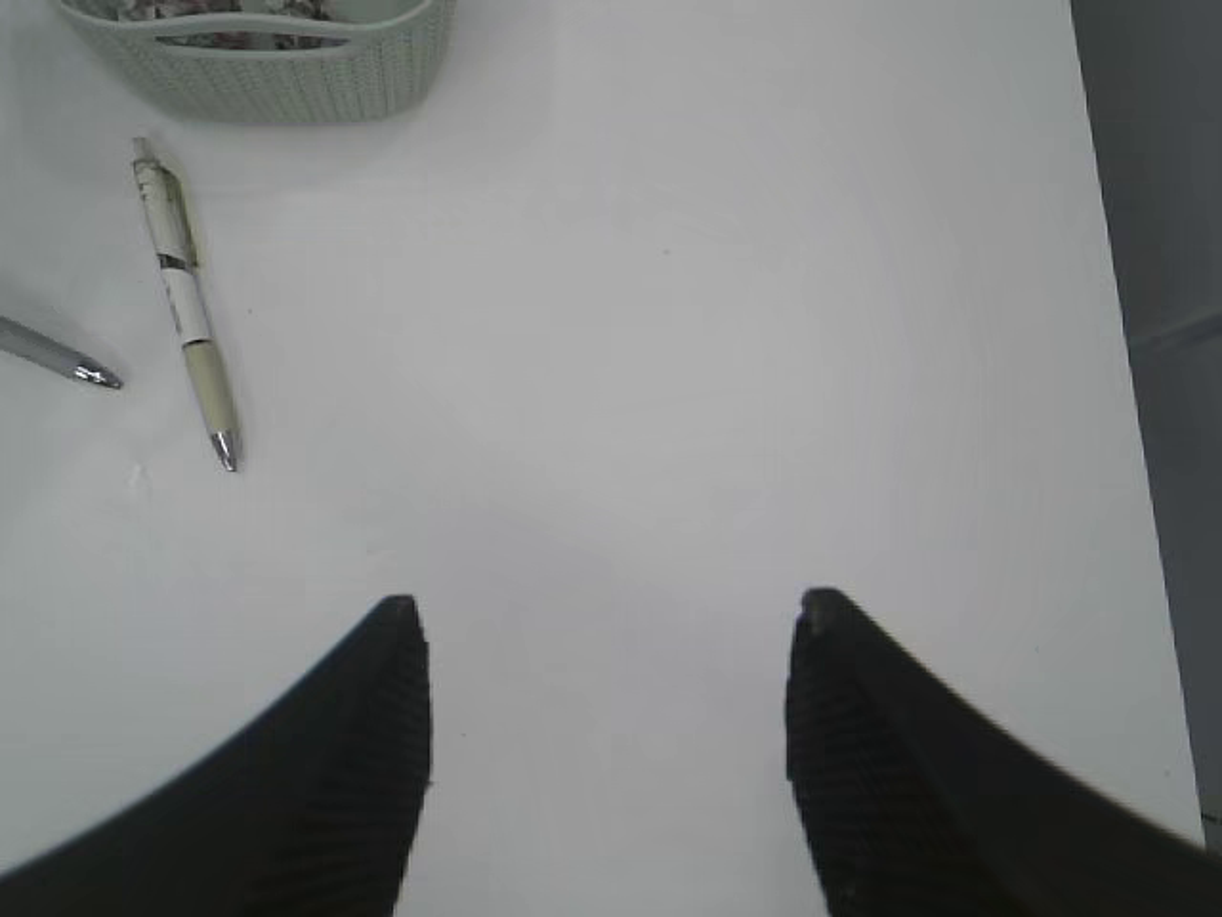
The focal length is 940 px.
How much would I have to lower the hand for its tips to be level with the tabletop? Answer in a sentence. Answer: I'd estimate 28.4 cm.
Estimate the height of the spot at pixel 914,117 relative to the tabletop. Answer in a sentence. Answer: It's 0.0 cm up.
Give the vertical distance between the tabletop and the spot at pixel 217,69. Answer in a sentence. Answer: Its height is 6.5 cm.
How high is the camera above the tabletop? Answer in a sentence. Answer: It's 40.7 cm up.
